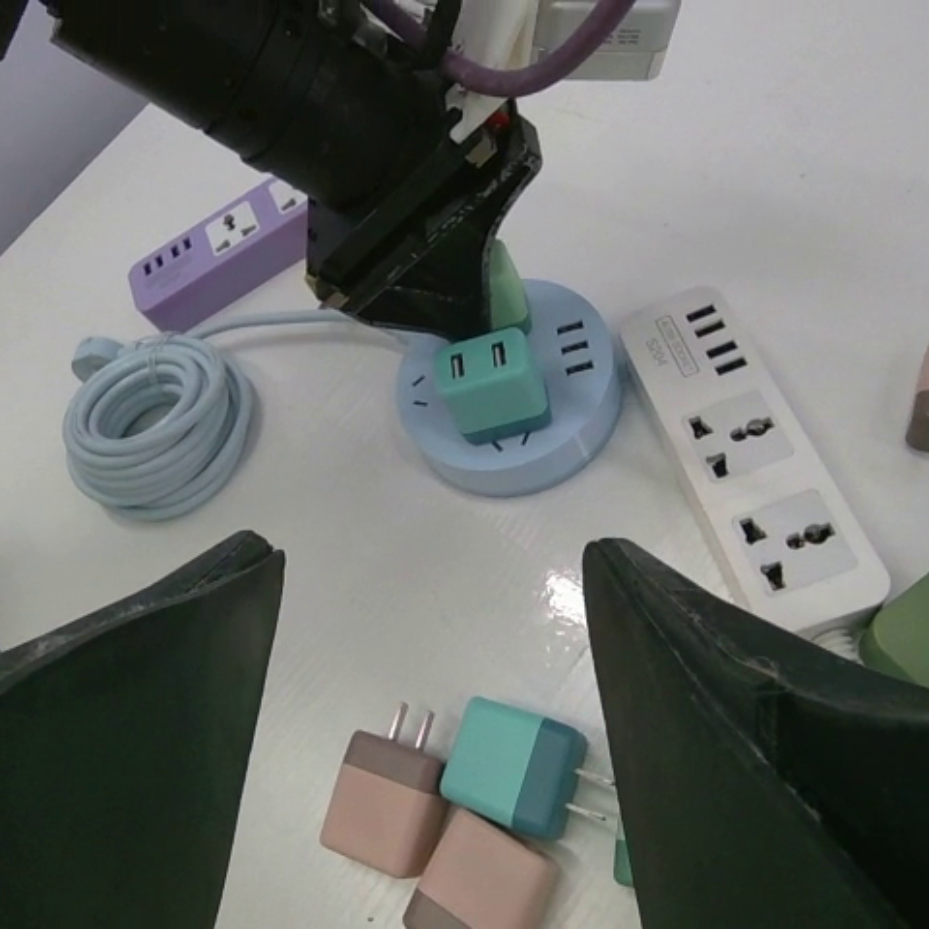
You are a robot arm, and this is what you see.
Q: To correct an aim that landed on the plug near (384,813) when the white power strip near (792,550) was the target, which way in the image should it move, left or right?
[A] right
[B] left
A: [A] right
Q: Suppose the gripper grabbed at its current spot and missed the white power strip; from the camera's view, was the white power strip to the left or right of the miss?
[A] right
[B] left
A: [A] right
